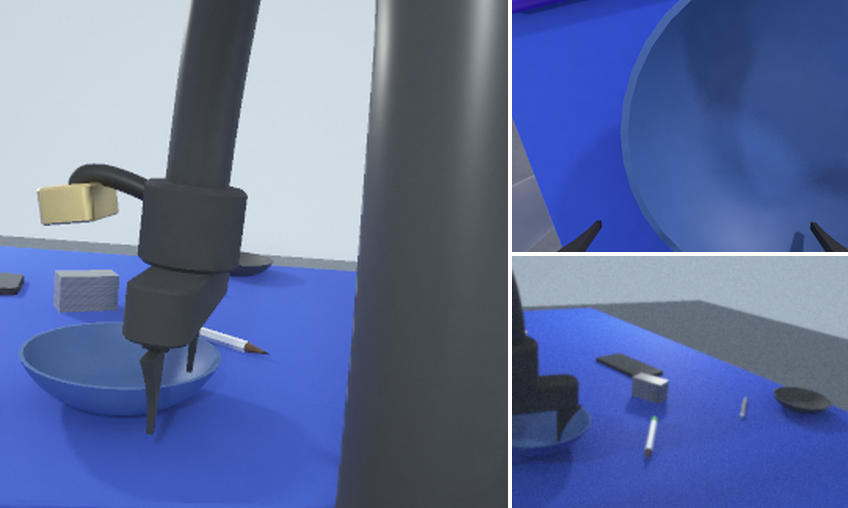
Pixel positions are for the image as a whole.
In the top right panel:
(1) How much more forward travel do the fingers need to be level with the bowl near <776, 127>?
Solution: ~1.7 centimetres.
(2) Does the direction the gripper faces take it within 2.5 centimetres of the bowl near <776, 127>? Return a boolean.
Solution: False
